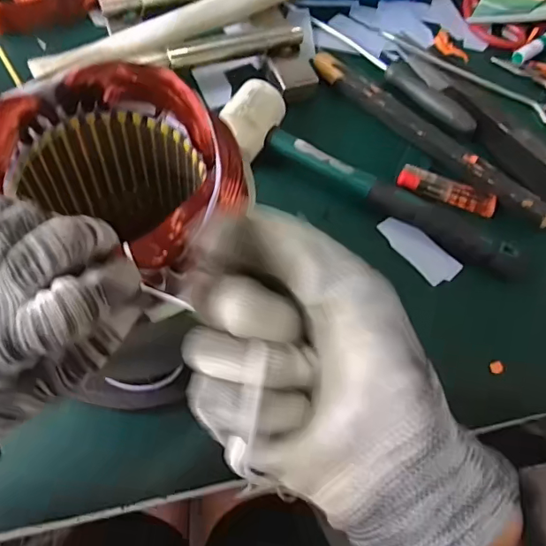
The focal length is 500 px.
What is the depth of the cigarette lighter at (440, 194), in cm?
44.4
